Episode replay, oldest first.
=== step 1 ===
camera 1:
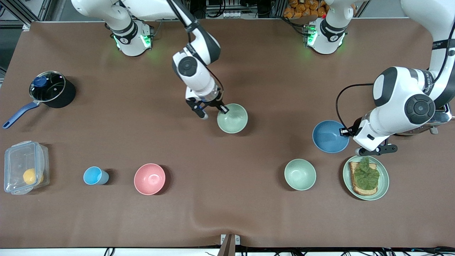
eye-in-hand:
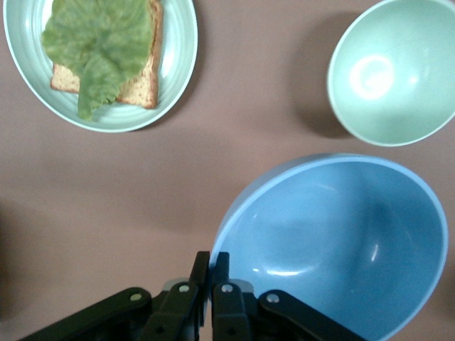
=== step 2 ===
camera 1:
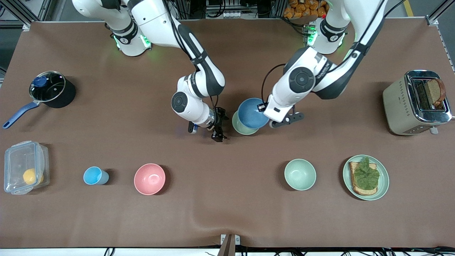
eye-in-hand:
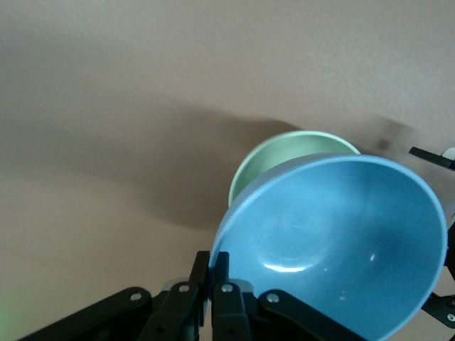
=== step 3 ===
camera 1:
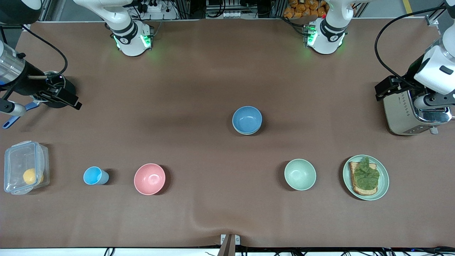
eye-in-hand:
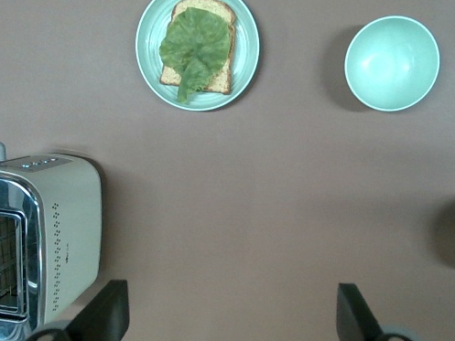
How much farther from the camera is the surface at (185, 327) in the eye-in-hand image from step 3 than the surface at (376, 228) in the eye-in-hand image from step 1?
50.3 centimeters
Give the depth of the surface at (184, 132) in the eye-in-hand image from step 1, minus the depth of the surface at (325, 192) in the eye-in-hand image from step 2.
15.1 centimeters
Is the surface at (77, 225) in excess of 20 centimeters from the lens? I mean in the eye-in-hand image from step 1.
yep
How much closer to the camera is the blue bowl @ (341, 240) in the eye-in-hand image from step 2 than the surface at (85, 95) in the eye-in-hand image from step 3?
43.8 centimeters
